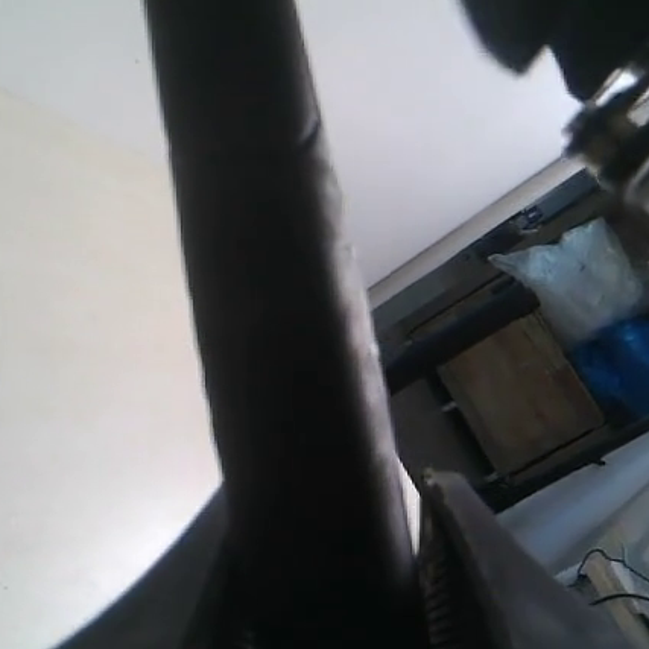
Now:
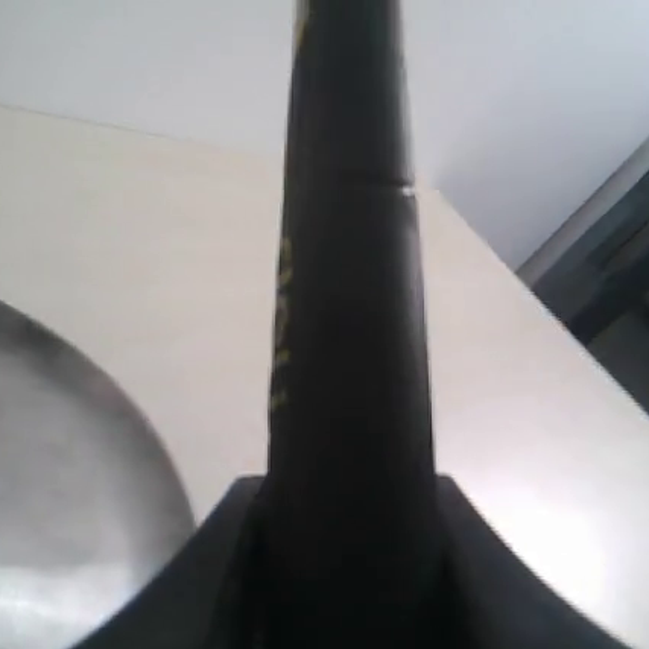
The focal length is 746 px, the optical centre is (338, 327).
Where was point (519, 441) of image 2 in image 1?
hidden
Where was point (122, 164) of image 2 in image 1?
out of view
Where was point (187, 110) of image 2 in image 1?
[3, 52]
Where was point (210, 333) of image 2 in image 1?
out of view
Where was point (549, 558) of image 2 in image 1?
hidden
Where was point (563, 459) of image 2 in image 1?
hidden
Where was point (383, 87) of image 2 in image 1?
moved
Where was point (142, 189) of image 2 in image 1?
out of view
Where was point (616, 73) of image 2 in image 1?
[449, 154]
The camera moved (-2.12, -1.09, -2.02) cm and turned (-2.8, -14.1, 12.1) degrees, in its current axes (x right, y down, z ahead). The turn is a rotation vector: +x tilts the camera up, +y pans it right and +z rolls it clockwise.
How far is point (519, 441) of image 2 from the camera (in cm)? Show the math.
Same point in image 1: hidden, so can't triangulate
Depth ≈ 63.3 cm
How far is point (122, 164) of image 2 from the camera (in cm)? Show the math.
Same point in image 1: out of view, so can't triangulate
Depth ≈ 57.1 cm
